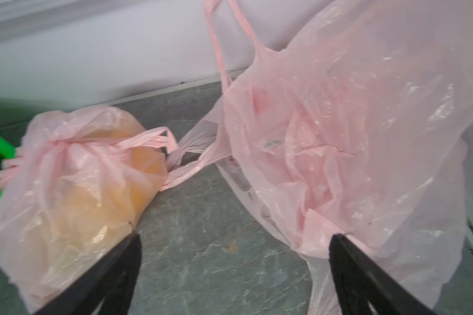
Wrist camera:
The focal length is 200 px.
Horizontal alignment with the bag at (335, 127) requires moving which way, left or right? right
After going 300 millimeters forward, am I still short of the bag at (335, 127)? no
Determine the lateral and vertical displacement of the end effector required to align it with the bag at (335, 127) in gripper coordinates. right by 135 millimeters, down by 29 millimeters
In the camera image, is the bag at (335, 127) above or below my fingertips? above
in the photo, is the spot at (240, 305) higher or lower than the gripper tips lower
